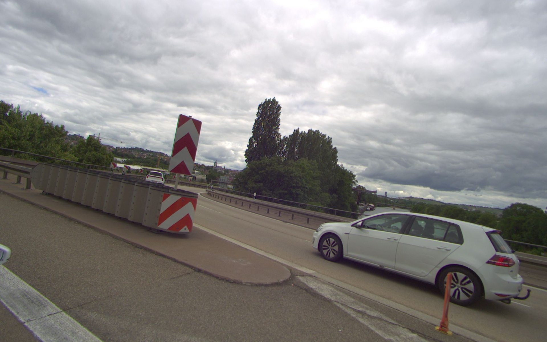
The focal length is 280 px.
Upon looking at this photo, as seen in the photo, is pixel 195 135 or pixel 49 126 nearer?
pixel 195 135

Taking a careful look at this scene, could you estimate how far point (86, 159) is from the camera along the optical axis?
35485 millimetres

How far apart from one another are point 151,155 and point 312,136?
67.2 metres

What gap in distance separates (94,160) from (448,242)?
4045 centimetres

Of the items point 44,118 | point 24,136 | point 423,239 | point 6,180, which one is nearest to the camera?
point 423,239

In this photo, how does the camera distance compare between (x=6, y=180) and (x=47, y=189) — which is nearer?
(x=47, y=189)

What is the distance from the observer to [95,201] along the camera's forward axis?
6.83 meters

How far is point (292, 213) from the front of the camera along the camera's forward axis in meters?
17.0

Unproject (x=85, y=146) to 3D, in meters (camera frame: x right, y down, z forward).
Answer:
(-24.89, -4.08, 37.03)

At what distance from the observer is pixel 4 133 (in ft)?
70.3

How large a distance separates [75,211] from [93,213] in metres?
0.54

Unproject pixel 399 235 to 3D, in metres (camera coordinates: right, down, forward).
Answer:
(2.60, 1.13, 5.84)

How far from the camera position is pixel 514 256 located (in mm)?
4534

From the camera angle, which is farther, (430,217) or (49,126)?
(49,126)

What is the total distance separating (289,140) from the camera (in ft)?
234

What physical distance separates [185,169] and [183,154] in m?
0.33

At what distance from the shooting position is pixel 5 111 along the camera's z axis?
2370cm

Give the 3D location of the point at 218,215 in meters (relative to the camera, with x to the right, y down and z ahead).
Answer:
(-2.58, 1.64, 12.93)

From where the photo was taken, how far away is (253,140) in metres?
46.9

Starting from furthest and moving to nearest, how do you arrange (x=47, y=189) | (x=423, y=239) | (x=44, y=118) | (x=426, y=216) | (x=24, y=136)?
(x=44, y=118)
(x=24, y=136)
(x=47, y=189)
(x=426, y=216)
(x=423, y=239)

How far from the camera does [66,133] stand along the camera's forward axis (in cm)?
2717

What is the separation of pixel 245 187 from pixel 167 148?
123 ft

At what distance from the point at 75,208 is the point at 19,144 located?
21493mm
